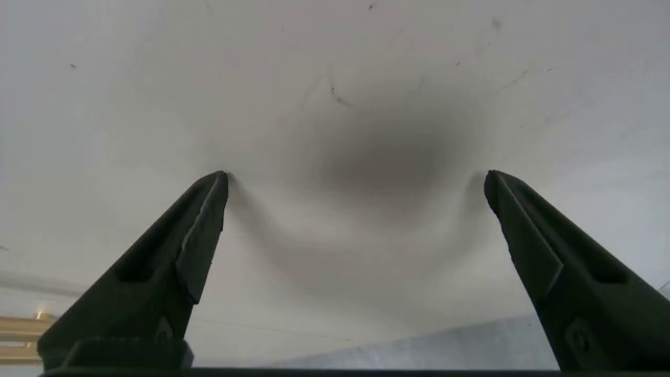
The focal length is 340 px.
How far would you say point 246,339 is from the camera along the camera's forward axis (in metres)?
0.345

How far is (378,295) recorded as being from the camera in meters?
0.280

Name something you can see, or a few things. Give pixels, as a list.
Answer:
- white cabinet door (356, 94)

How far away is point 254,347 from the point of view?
36.8 centimetres

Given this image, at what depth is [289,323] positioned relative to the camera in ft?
1.030

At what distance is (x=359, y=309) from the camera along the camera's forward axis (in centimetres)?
30.1

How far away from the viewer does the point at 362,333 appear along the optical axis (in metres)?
0.362
